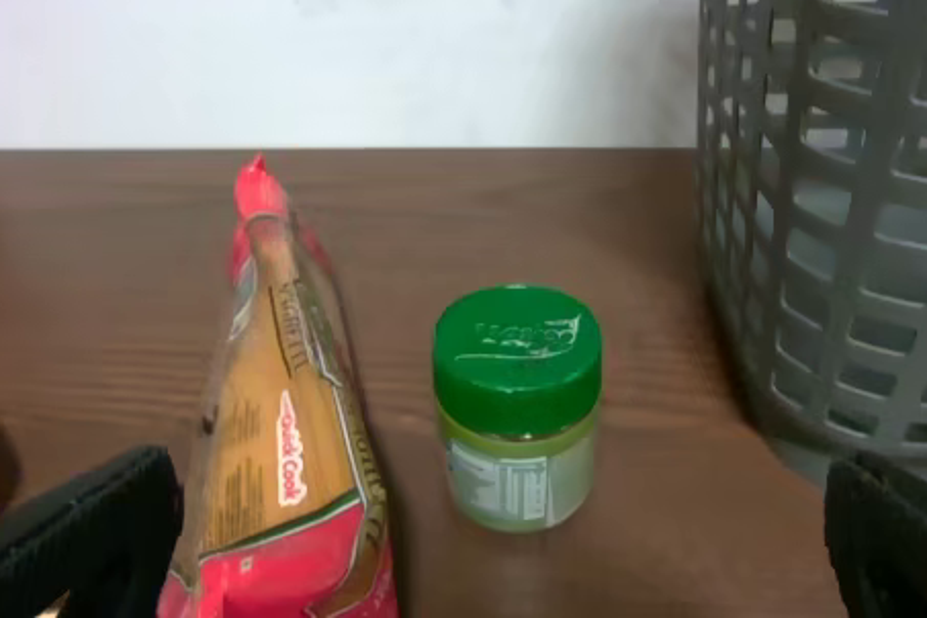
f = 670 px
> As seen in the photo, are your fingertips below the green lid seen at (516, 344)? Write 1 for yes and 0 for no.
1
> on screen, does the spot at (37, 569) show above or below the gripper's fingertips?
below
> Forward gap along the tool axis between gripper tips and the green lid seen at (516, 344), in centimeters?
13.8
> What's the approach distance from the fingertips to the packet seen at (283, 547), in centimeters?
8.8
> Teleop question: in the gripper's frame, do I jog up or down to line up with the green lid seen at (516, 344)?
down
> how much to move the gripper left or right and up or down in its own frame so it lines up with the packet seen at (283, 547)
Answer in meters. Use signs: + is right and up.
[-0.073, -0.119]
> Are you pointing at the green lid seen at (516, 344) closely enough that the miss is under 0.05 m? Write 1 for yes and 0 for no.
0
